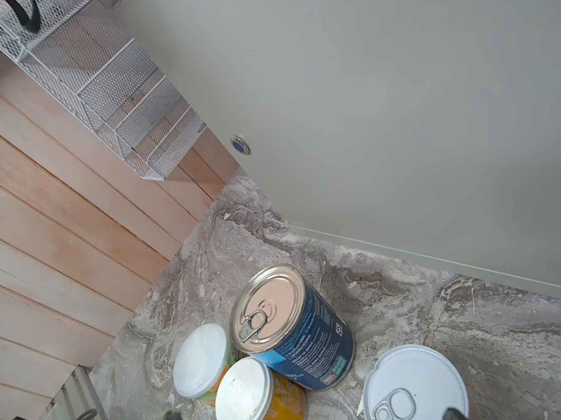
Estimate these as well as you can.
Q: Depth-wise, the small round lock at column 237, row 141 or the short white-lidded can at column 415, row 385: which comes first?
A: The short white-lidded can.
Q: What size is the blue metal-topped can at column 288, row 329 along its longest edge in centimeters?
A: 13.2 centimeters.
